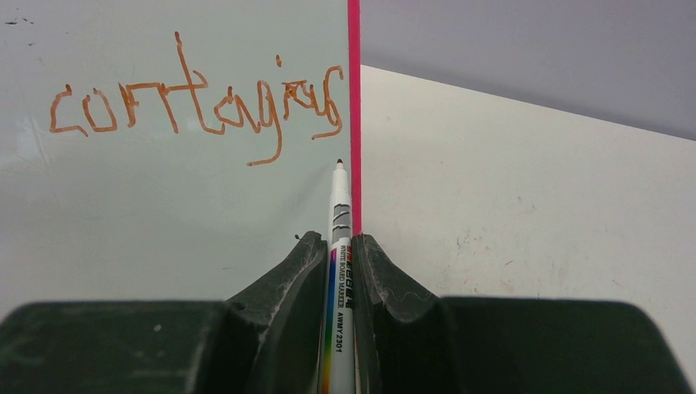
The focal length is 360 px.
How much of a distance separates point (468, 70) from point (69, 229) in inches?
18.96

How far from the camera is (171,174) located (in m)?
0.20

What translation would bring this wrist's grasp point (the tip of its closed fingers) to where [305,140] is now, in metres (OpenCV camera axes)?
(-0.019, -0.050, 0.052)

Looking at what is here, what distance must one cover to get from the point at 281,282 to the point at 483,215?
343 mm

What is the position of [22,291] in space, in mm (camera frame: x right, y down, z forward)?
(-197, 58, 215)

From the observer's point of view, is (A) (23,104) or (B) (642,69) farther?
(B) (642,69)

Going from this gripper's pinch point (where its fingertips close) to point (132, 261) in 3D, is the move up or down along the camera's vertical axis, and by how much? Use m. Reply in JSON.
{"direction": "down", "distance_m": 0.022}

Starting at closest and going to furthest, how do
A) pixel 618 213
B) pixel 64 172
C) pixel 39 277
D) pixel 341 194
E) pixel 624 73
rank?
pixel 341 194
pixel 64 172
pixel 39 277
pixel 618 213
pixel 624 73

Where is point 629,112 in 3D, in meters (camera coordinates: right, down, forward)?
(0.387, -0.115, 0.479)

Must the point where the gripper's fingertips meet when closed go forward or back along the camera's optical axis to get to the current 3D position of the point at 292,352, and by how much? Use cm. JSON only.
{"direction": "back", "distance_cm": 9.0}

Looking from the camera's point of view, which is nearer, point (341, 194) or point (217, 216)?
point (341, 194)

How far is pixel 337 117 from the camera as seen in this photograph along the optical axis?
0.20 meters

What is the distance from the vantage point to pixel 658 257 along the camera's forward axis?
37.5 centimetres

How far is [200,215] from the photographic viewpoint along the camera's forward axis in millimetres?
212

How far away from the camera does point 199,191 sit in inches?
8.07

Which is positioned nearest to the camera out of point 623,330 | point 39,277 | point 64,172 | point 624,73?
point 623,330

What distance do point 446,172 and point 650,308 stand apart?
237mm

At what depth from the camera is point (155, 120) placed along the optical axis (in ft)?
0.60

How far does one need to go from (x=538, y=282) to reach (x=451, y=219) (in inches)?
4.06

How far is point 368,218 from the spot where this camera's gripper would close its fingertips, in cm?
22.7

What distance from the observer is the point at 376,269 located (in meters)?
0.10

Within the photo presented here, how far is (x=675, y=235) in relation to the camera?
1.289ft

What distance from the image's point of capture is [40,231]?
0.20 meters

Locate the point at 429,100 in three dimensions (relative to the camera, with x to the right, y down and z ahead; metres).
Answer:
(0.115, -0.131, 0.484)

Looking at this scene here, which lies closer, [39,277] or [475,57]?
[39,277]

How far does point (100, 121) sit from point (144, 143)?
0.02 metres

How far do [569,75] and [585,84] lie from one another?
27 millimetres
